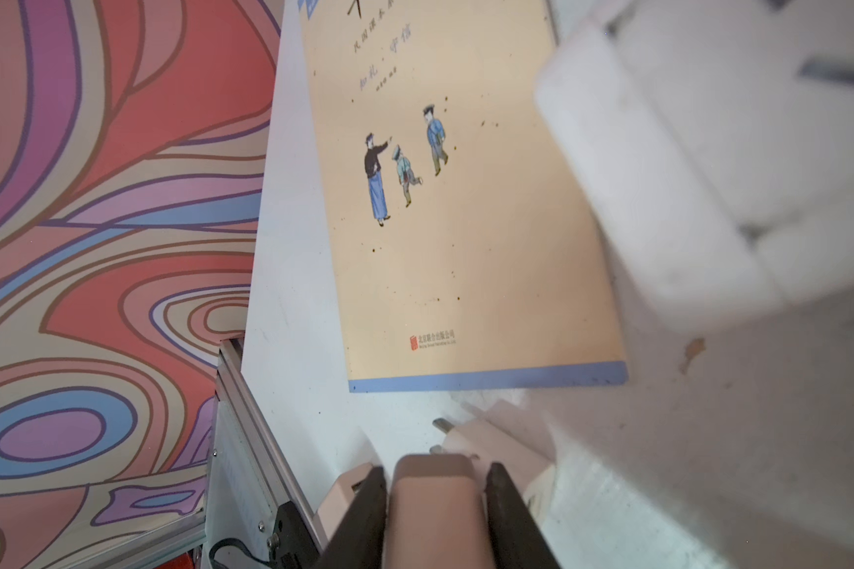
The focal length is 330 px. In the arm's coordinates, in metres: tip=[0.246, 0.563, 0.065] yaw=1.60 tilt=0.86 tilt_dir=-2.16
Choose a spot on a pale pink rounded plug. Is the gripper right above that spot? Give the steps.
Pale pink rounded plug: at (433, 515)
Where the gripper would land: (526, 431)
Error right in the image ~ 0.012 m (measured parallel to the ground, though from here the point appears left of the landing spot)
Error up in the image ~ 0.004 m
Image right, in the arm's axes = (cos(yaw), sin(yaw)) = (cos(1.60), sin(1.60)) = (-0.029, 1.000)
Image up, in the arm's axes = (-sin(yaw), cos(yaw)) = (-1.000, -0.029)
Move = error right * image right + error up * image up = 0.012 * (-0.029, 1.000) + 0.004 * (-1.000, -0.029) = (-0.004, 0.012) m
Goal = tip + move = (0.246, 0.563) + (-0.004, 0.012) = (0.242, 0.575) m
Length of the move = sqrt((-0.004)**2 + 0.012**2) = 0.013 m
Lined up (within 0.02 m)? 0.013 < 0.02, so yes
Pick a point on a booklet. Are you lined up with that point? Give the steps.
Booklet: at (465, 205)
Where the gripper would land: (526, 431)
Error right in the image ~ -0.027 m
Error up in the image ~ 0.088 m
Image right, in the arm's axes = (cos(yaw), sin(yaw)) = (cos(1.60), sin(1.60)) = (-0.029, 1.000)
Image up, in the arm's axes = (-sin(yaw), cos(yaw)) = (-1.000, -0.029)
Move = error right * image right + error up * image up = -0.027 * (-0.029, 1.000) + 0.088 * (-1.000, -0.029) = (-0.087, -0.030) m
Goal = tip + move = (0.246, 0.563) + (-0.087, -0.030) = (0.159, 0.533) m
Length of the move = sqrt((-0.087)**2 + (-0.030)**2) = 0.092 m
Lined up (within 0.02 m)? 0.092 >= 0.02, so no
